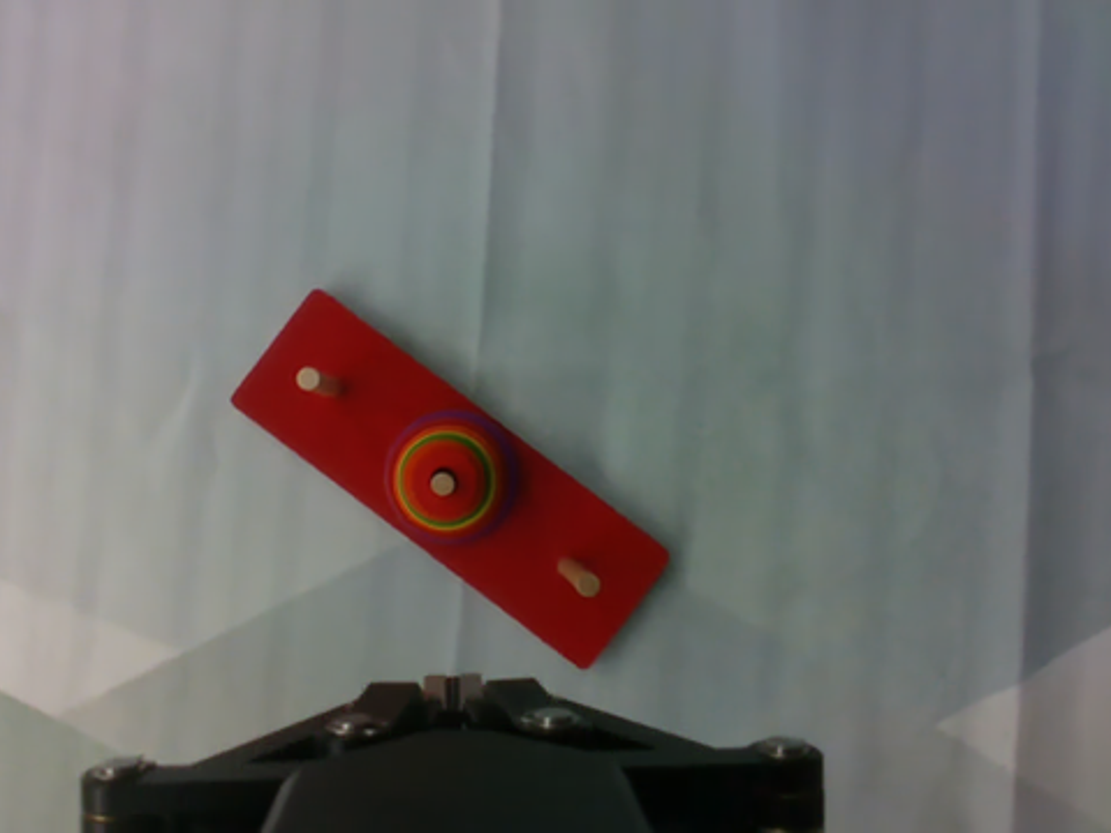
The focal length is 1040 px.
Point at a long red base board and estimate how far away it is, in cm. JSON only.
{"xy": [561, 524], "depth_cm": 41.6}
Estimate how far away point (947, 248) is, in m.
0.427
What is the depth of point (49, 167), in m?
0.428
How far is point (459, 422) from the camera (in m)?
0.402
